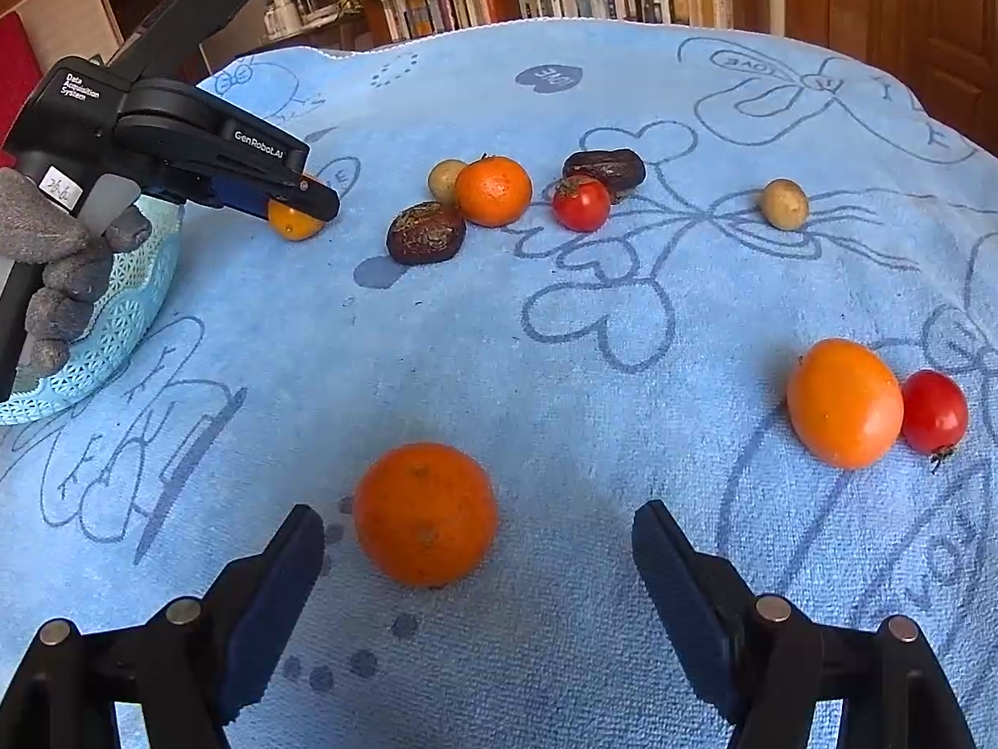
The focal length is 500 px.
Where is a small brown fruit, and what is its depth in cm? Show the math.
Position in the image: (426, 233)
Endpoints: (388, 233), (464, 233)
Size in pixels = 464 − 388 = 76 px
Actual size ≈ 3.7 cm
Distance = focal length × actual size / size in pixels = 500 × 3.7 / 76 = 24.3 cm
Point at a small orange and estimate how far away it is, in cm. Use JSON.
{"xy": [426, 502], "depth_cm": 12.0}
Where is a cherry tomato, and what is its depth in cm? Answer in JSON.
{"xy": [583, 204], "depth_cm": 21.5}
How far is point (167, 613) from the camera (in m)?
0.066
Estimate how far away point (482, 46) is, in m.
0.463
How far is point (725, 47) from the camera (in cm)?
37.7
